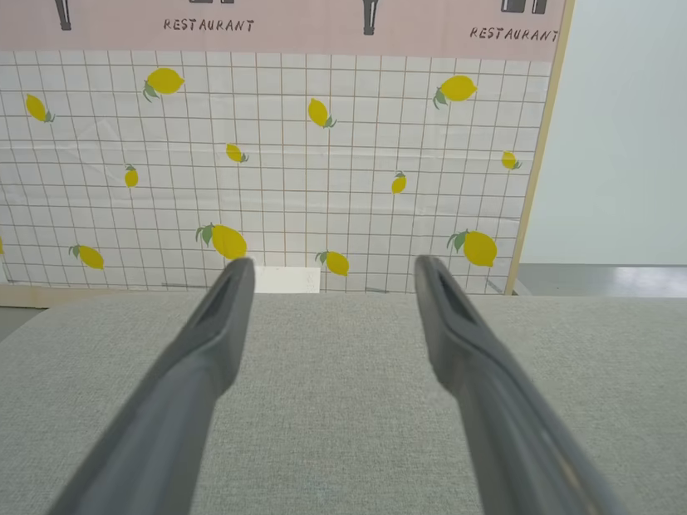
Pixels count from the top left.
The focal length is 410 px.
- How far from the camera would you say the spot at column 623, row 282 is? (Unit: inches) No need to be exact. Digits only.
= 45
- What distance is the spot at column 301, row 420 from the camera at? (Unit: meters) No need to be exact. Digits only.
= 0.28
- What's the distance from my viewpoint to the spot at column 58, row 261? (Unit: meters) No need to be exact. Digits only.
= 0.92
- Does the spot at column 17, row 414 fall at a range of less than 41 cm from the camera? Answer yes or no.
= yes
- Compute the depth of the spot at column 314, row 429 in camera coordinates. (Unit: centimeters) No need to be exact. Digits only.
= 28
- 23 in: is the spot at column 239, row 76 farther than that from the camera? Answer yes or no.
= yes
